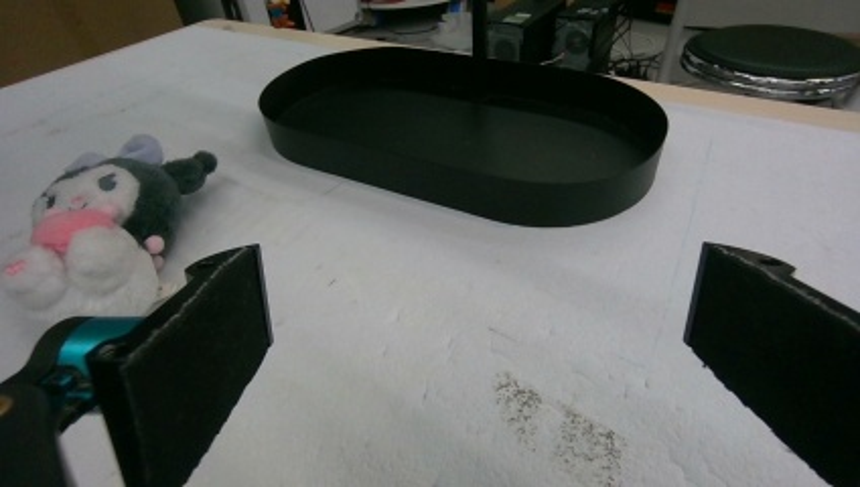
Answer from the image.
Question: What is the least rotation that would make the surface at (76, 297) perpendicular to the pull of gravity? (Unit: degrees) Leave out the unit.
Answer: 63

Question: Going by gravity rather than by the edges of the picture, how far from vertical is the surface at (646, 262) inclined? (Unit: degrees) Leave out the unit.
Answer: 90

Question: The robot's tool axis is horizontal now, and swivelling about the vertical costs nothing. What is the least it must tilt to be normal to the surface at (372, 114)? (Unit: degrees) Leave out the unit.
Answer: 89

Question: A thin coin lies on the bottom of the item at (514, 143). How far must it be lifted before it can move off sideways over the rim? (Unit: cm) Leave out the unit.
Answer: 2.8

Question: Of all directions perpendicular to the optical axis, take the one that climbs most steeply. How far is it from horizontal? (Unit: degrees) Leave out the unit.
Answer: 48

